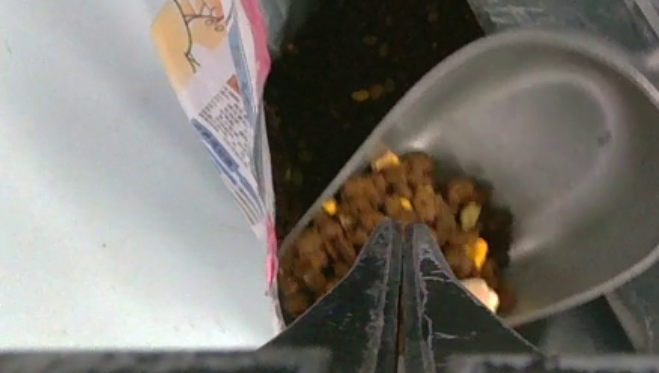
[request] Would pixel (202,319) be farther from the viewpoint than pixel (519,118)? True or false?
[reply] true
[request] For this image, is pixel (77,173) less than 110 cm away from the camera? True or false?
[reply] true
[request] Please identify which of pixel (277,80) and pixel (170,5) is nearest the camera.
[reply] pixel (170,5)
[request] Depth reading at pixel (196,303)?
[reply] about 51.4 cm
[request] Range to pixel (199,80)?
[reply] about 32.5 cm
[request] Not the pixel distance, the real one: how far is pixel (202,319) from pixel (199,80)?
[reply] about 24.5 cm
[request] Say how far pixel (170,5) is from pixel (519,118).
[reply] about 18.5 cm
